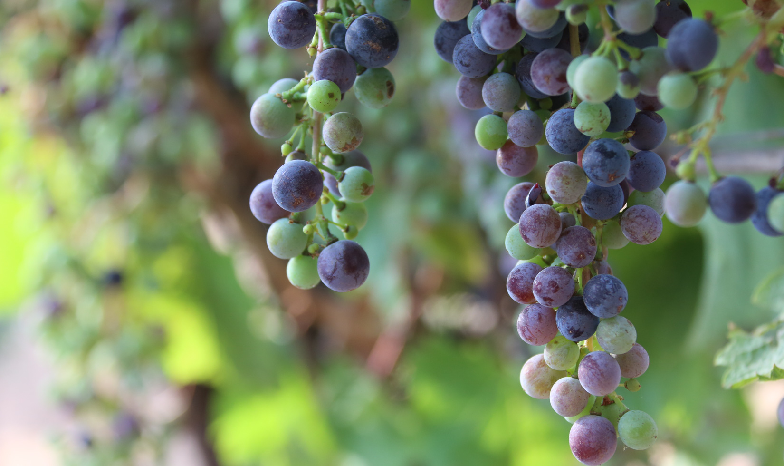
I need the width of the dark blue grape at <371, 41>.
Approximately 14 mm
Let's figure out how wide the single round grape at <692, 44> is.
Approximately 13 mm
